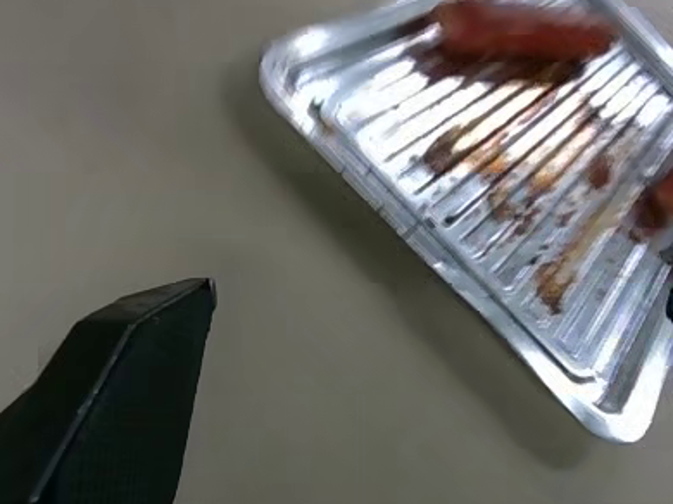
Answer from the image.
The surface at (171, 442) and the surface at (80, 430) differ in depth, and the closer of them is the surface at (80, 430).
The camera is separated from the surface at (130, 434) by 72 millimeters.
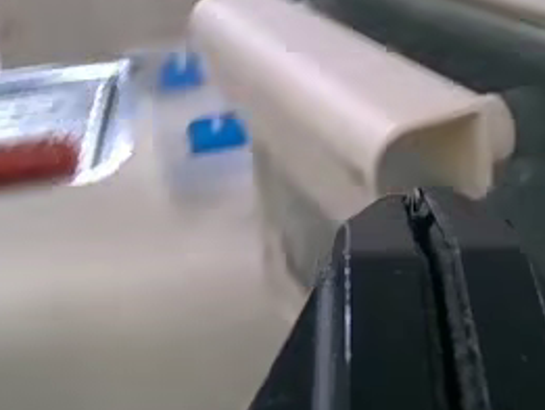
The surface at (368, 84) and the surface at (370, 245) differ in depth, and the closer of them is the surface at (370, 245).
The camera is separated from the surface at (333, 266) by 80 millimeters.
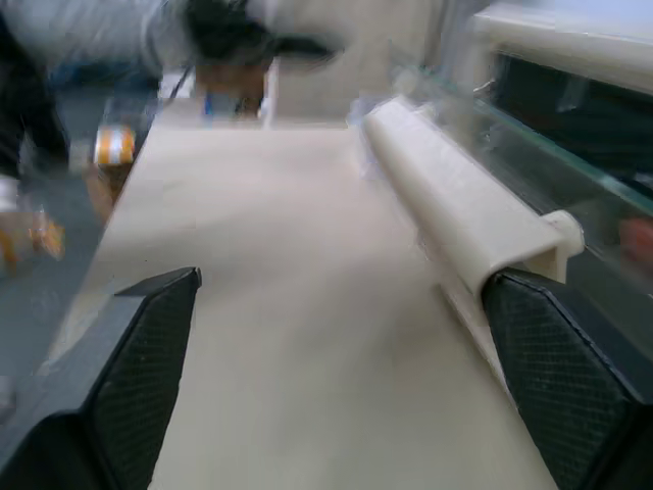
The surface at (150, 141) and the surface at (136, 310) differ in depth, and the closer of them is the surface at (136, 310).
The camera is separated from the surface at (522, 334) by 79 millimeters.
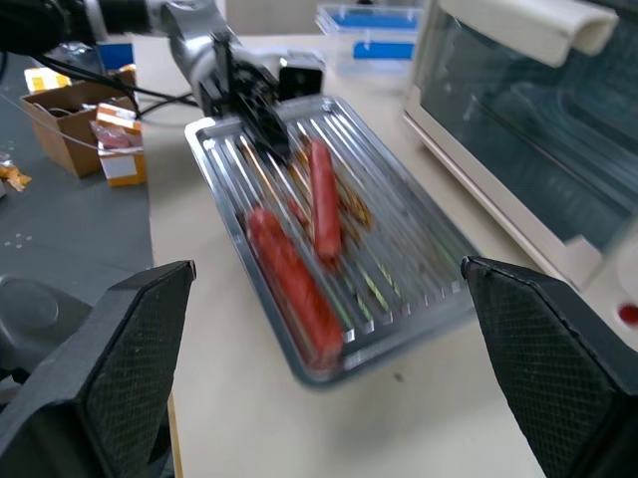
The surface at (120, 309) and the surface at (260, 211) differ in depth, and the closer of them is the surface at (120, 309).
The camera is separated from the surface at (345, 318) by 215 millimeters.
